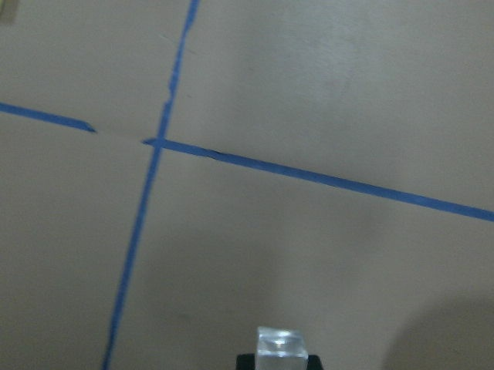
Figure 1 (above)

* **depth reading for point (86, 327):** 14.9 in.
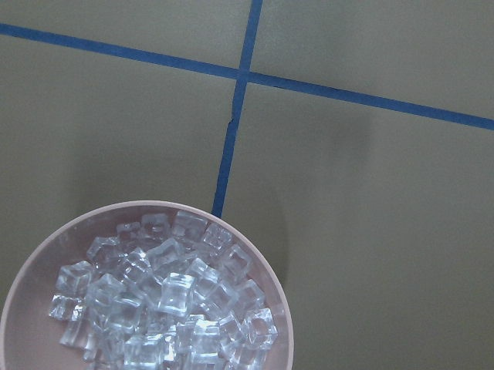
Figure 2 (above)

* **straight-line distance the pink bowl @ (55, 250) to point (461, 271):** 14.3 in.
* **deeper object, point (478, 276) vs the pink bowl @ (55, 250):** Point (478, 276).
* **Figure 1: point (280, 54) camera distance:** 15.5 in.
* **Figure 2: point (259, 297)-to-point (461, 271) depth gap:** 2.1 in.
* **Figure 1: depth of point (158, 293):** 14.8 in.
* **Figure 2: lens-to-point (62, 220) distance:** 13.3 in.
